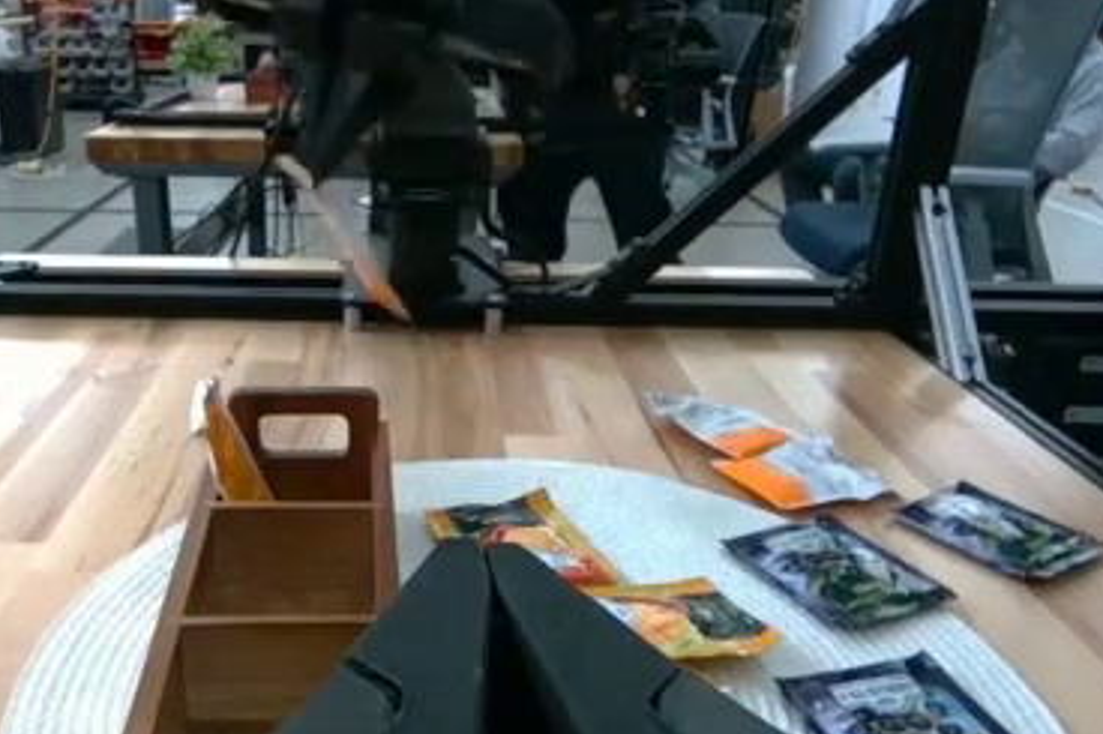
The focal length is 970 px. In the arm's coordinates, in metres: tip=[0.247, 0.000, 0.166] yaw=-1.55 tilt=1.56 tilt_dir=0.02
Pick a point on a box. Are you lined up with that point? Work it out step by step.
Box: at (268, 582)
Spot straight below the gripper: below the picture
Offset right in the picture ≈ -0.065 m
Offset up in the picture ≈ 0.238 m
Picture right, in the arm's axes = (cos(yaw), sin(yaw)) = (cos(-1.55), sin(-1.55)) = (0.021, -1.000)
Picture up, in the arm's axes = (-sin(yaw), cos(yaw)) = (1.000, 0.021)
Move = offset right × picture right + offset up × picture up = -0.065 × (0.021, -1.000) + 0.238 × (1.000, 0.021) = (0.237, 0.070) m
Target = tip + move = (0.247, 0.000) + (0.237, 0.070) = (0.484, 0.070) m
Length of the move = √(0.237² + 0.070²) = 0.247 m
Lined up (within 0.02 m)? 0.247 ≥ 0.02, so no
